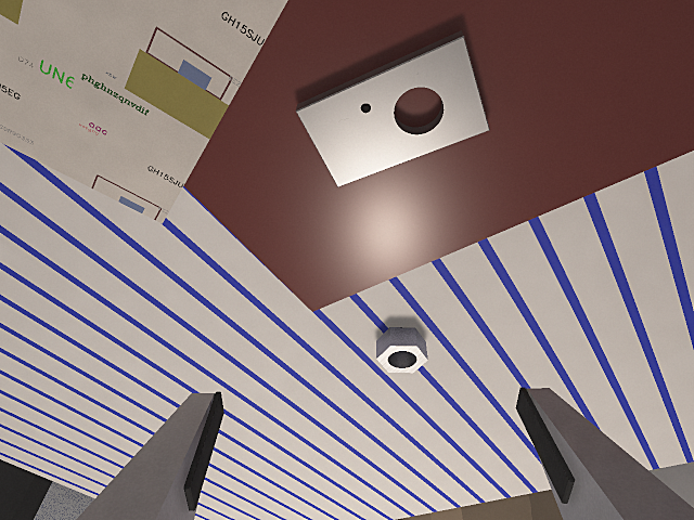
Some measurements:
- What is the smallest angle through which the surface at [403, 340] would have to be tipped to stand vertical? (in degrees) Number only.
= 2
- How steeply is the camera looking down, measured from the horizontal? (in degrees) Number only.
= 48
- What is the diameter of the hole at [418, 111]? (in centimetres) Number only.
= 2
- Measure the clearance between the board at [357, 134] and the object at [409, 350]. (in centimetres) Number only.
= 13
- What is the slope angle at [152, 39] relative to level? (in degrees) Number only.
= 0
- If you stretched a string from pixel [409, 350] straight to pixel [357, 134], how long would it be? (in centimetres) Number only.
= 16
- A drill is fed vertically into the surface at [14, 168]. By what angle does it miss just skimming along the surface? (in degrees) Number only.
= 90
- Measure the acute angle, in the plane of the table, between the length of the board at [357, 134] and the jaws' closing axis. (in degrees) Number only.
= 25
